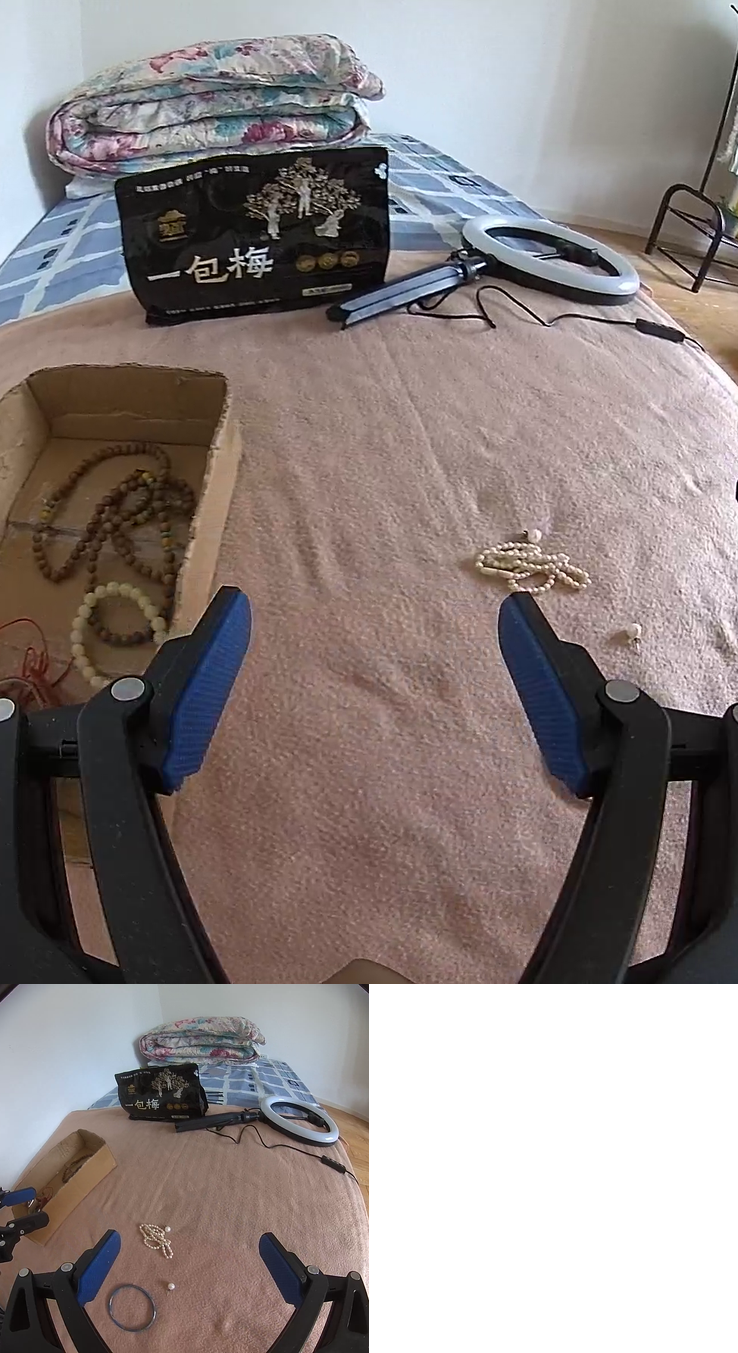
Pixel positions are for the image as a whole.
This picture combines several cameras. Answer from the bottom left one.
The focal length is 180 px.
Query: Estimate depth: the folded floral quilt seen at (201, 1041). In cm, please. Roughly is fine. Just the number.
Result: 82
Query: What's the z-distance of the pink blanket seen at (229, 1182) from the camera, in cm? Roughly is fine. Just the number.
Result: 30
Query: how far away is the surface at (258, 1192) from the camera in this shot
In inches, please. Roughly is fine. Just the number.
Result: 11
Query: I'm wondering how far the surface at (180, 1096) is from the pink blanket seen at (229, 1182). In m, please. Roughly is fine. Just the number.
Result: 0.23
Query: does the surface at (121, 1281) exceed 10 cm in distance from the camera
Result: Yes.
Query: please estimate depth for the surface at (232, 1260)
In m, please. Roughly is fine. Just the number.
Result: 0.20
